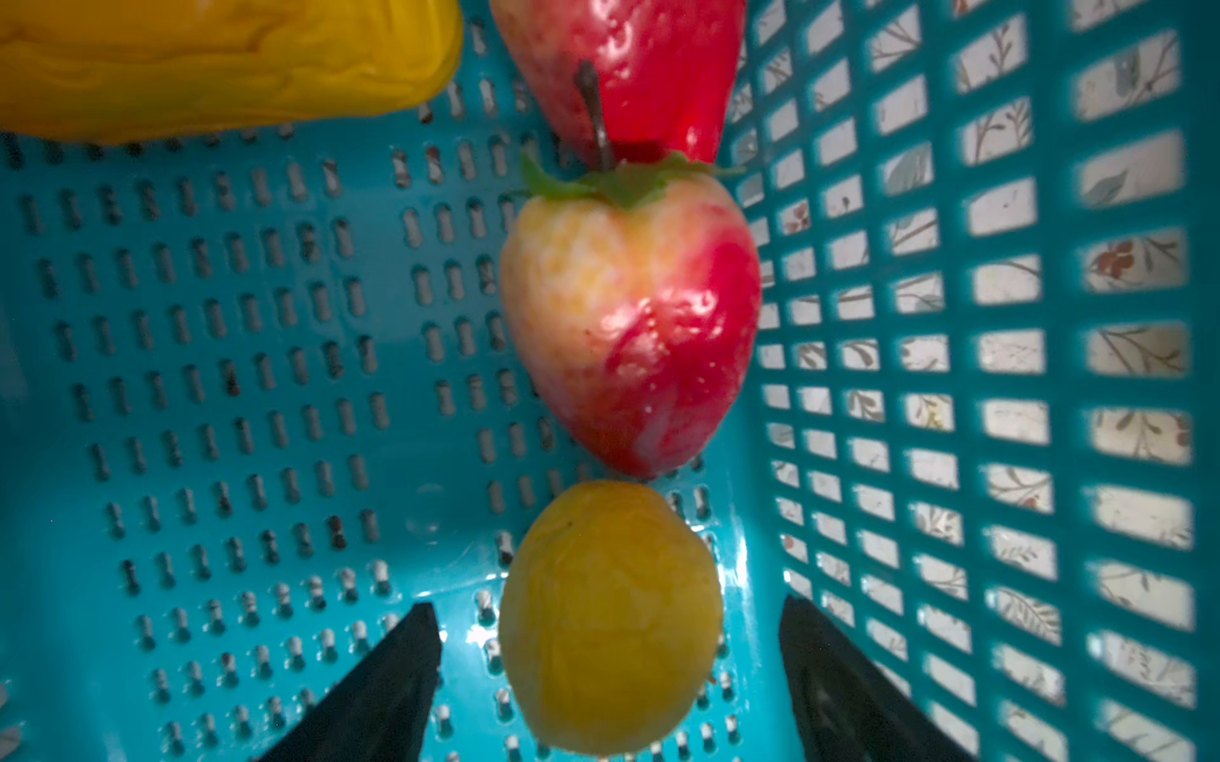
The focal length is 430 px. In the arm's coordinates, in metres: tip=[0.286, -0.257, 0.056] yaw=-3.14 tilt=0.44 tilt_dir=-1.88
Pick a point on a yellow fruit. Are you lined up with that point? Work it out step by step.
Yellow fruit: pixel (607, 634)
Where the gripper would land: (607, 628)
Error right in the picture ≈ -0.002 m
Error up in the picture ≈ 0.006 m
Picture right, in the arm's axes = (cos(yaw), sin(yaw)) = (cos(-3.14), sin(-3.14)) = (-1.000, -0.002)
Picture up, in the arm's axes = (-sin(yaw), cos(yaw)) = (0.002, -1.000)
Move = error right × picture right + error up × picture up = -0.002 × (-1.000, -0.002) + 0.006 × (0.002, -1.000) = (0.002, -0.006) m
Target = tip + move = (0.286, -0.257) + (0.002, -0.006) = (0.288, -0.263) m
Distance to move = √(0.002² + (-0.006)²) = 0.006 m
Lined up (within 0.02 m)? 0.006 < 0.02, so yes
